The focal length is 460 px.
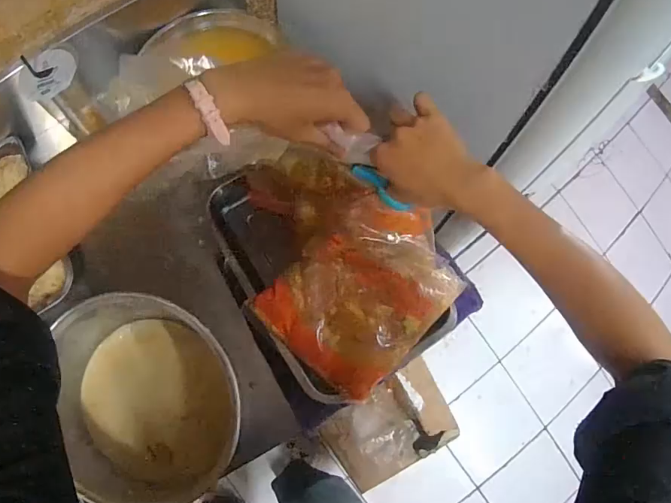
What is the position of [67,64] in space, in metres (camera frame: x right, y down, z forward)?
(-0.332, -0.228, 0.471)

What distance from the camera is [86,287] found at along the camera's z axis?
59.9 cm

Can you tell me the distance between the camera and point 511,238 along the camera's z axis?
0.348 meters

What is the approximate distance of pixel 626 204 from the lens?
161.3cm

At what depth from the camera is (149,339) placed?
53.5 centimetres

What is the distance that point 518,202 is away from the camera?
0.351 m

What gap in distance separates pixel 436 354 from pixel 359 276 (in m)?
0.994

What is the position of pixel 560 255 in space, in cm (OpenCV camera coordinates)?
(17.8, 0.7, 33.5)

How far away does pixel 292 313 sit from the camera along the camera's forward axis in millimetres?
513

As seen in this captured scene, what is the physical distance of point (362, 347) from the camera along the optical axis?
1.659 feet

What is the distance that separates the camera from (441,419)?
95.7cm

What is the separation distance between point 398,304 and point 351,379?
0.097 metres

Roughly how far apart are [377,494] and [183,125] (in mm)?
1338

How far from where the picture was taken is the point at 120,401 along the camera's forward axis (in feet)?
1.655

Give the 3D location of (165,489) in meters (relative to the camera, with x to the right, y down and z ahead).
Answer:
(-0.173, 0.262, 0.427)
